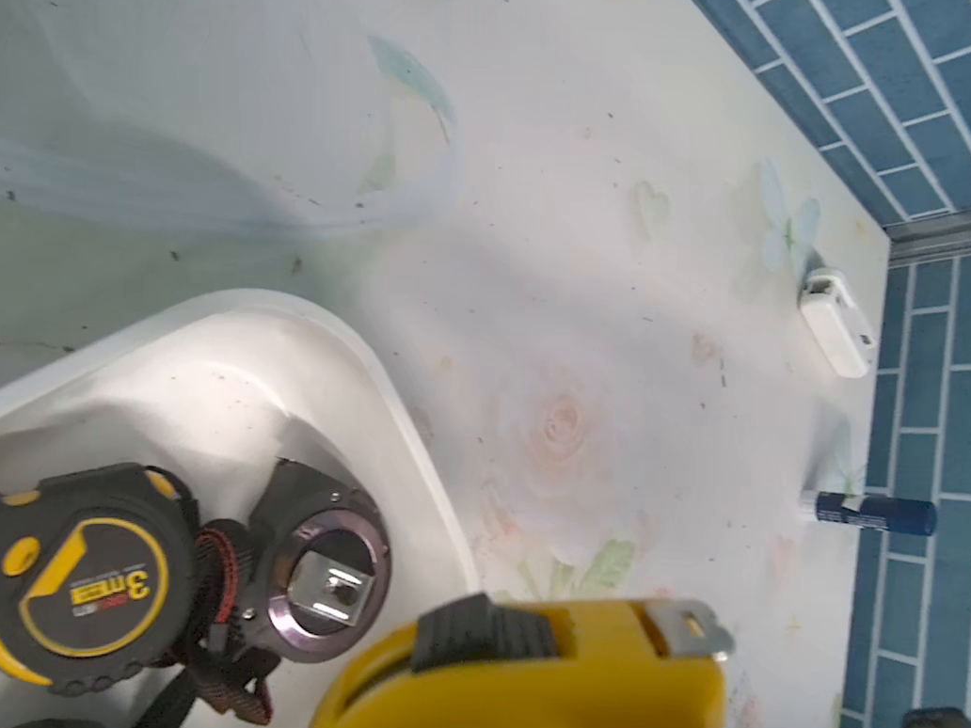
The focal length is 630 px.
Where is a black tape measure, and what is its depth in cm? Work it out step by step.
Pixel: (73, 556)
Opposite edges: (52, 477), (97, 689)
Size in pixels = sqrt((97 - 52)^2 + (689 - 477)^2) = 217 px
True size ≈ 6.2 cm
Depth = focal length * true size / size in pixels = 630 * 6.2 / 217 = 18.0 cm
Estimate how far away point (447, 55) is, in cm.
31.4
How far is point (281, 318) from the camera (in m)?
0.207
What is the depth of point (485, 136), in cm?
33.0
